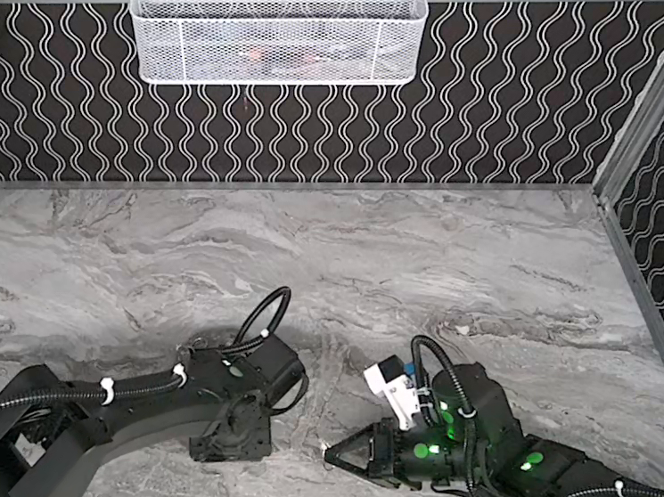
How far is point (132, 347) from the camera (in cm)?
101.6
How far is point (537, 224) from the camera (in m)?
1.177
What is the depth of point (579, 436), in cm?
92.7
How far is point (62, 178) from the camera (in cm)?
126.5
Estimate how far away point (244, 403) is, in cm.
66.5
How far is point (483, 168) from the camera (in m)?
1.234
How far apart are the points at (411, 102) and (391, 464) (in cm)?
65.8
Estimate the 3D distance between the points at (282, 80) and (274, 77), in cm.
1.2
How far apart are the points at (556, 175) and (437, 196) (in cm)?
23.7
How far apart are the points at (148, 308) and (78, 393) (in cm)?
55.1
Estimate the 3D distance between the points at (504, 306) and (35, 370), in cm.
79.2
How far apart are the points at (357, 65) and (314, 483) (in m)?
0.567
